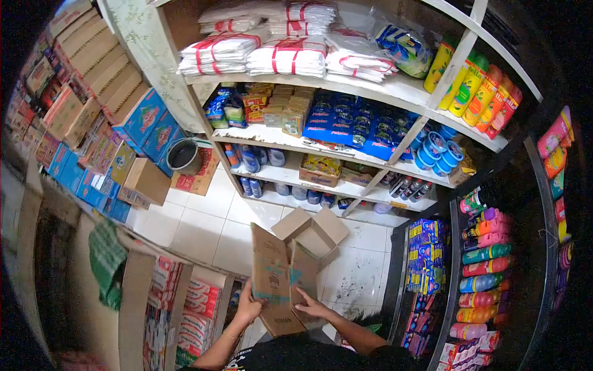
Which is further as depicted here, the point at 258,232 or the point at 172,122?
the point at 172,122

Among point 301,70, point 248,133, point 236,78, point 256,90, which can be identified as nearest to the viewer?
point 301,70

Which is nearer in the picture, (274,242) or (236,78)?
(236,78)

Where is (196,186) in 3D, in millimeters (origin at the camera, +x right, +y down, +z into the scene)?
(-828, -36, 1563)

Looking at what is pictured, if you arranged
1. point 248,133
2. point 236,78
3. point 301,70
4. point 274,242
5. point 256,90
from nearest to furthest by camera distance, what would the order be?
point 301,70, point 236,78, point 274,242, point 256,90, point 248,133

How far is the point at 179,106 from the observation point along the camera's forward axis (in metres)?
1.25

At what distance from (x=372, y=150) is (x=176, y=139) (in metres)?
1.61

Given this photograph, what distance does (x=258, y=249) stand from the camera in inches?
20.78

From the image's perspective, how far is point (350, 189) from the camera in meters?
1.02

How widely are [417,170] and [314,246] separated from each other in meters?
0.72

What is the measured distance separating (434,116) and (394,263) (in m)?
1.06

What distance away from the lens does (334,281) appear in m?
1.20

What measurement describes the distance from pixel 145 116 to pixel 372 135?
154.7cm

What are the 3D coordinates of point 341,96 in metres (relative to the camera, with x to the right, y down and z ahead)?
(0.236, -0.420, 0.753)

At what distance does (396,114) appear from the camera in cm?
71.9

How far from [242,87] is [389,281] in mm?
1491

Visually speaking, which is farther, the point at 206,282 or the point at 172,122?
the point at 172,122

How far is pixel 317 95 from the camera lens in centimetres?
77.7

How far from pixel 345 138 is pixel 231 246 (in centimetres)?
112.3

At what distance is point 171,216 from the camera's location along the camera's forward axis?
5.553 feet

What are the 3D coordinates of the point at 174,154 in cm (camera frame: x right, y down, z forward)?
(-104.1, -32.9, 147.9)

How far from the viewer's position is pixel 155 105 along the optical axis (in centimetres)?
115.1

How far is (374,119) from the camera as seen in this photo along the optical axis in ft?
2.34
